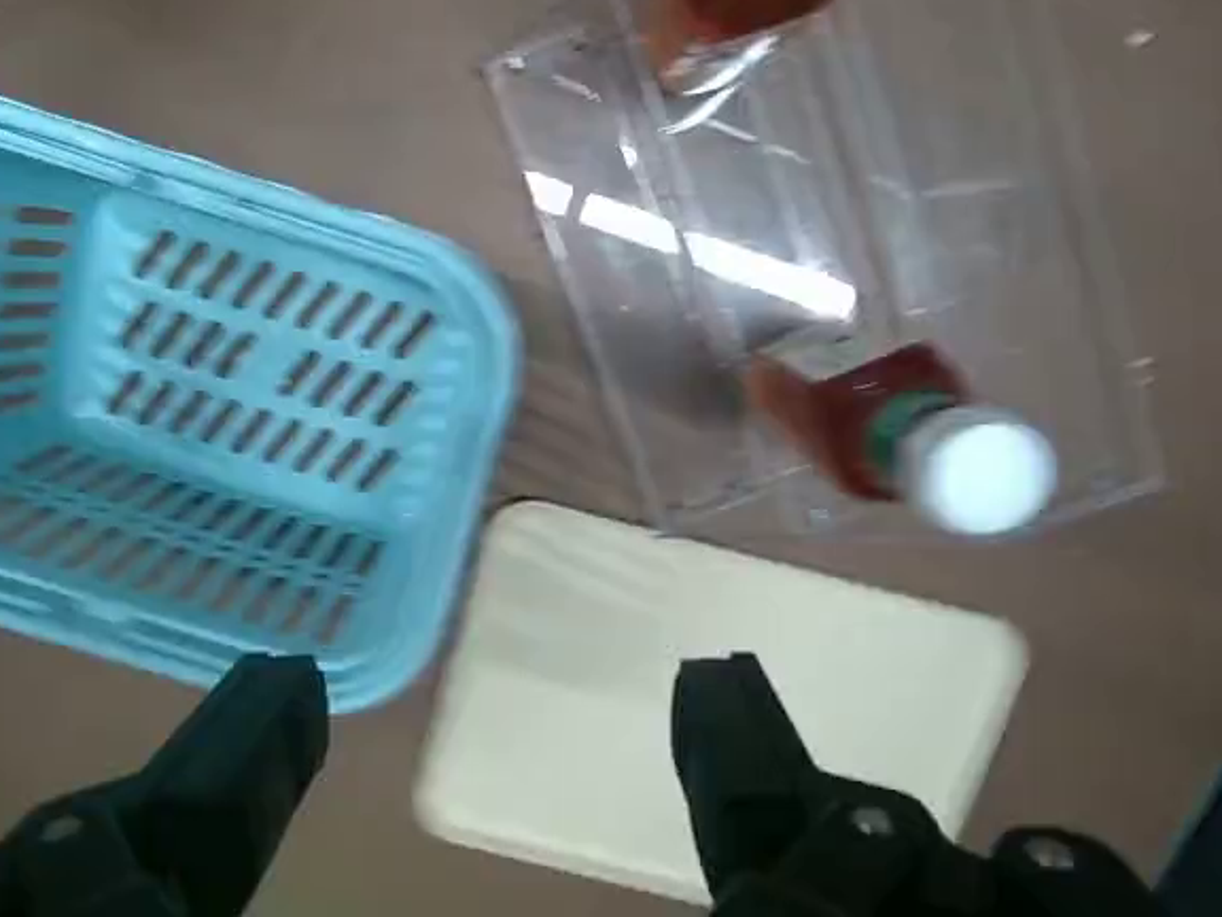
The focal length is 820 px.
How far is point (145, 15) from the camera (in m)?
0.502
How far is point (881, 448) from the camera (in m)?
0.316
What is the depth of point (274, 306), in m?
0.537
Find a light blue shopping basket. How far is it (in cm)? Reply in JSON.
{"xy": [191, 402], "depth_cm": 54.7}
